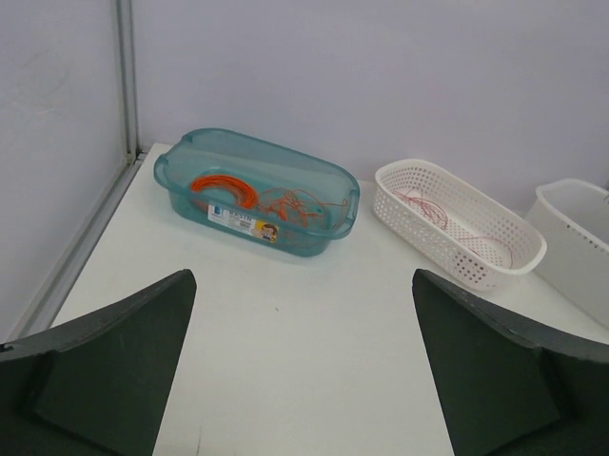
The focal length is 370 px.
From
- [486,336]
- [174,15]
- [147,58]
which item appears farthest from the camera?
[147,58]

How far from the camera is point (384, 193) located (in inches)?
30.15

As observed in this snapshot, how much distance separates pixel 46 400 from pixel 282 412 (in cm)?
44.2

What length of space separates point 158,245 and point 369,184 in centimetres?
52.8

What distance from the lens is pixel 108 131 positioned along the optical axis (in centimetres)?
71.3

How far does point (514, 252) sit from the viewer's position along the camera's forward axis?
809mm

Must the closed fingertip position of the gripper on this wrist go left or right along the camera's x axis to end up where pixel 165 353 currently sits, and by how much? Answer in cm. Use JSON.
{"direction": "left", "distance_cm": 4.4}

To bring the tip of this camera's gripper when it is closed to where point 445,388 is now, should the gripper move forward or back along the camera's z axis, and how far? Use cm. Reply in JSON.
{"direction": "back", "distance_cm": 3.4}

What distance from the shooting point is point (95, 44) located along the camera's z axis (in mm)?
605

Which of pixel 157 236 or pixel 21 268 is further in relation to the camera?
pixel 157 236

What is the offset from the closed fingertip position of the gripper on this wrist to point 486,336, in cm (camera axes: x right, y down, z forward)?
(4.5, 0.8, -6.1)

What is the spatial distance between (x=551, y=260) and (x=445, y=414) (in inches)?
31.75

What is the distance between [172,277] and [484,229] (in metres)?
0.863

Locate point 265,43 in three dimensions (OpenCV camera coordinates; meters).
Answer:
(-0.080, -0.373, 0.725)

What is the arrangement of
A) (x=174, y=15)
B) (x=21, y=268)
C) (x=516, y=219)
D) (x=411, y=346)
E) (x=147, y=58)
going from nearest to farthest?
(x=21, y=268) → (x=411, y=346) → (x=174, y=15) → (x=147, y=58) → (x=516, y=219)

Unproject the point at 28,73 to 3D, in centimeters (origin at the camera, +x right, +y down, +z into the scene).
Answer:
(-33.8, -19.5, 44.8)

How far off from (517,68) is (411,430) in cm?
73.7

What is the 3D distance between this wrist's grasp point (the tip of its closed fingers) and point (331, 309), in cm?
47.1

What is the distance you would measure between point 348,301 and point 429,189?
0.445 metres

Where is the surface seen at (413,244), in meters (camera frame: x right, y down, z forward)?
(0.219, 0.022, 0.768)

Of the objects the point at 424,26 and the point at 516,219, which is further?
the point at 516,219

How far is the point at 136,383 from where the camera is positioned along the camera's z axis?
9.9 cm

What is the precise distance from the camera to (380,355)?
0.560m

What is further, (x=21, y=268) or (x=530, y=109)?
(x=530, y=109)

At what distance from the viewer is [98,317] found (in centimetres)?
9.4

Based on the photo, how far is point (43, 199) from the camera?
525 mm

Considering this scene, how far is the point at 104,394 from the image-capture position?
0.084m
